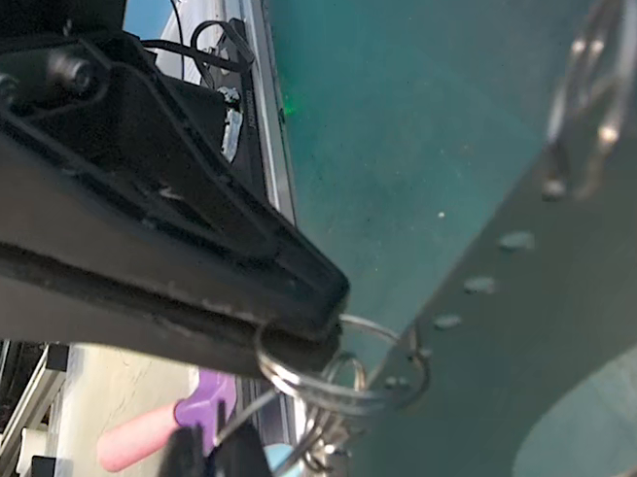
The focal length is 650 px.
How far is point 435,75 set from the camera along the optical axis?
275 millimetres

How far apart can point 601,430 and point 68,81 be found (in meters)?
0.158

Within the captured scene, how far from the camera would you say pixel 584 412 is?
0.201 m

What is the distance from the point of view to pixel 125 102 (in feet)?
0.405

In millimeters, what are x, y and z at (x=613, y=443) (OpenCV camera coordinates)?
(70, 44, 193)

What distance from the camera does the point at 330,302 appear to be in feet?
0.322

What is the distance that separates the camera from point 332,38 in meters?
0.360

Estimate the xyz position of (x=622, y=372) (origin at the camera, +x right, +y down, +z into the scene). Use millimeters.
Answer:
(74, 28, 192)

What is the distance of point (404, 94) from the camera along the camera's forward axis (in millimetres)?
293

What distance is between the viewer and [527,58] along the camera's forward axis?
23.2 cm

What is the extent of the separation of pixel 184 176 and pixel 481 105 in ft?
0.522

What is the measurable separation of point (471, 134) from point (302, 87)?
0.154m

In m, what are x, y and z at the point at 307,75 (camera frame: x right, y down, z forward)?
(-0.007, -0.092, 0.381)

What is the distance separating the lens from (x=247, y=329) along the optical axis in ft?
0.311

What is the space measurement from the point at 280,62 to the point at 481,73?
0.197m

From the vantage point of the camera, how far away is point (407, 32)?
0.297 meters
